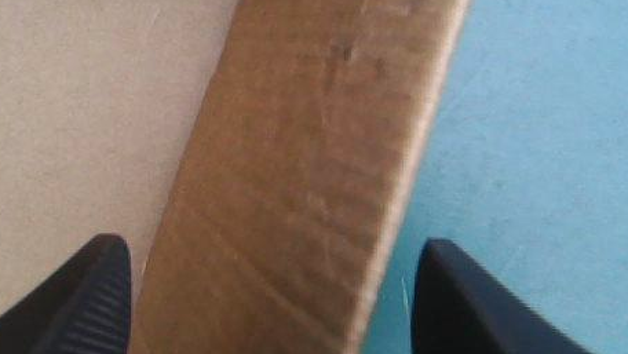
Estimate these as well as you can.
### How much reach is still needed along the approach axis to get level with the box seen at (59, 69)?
About 10.5 cm

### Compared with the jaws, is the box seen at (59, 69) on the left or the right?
Left

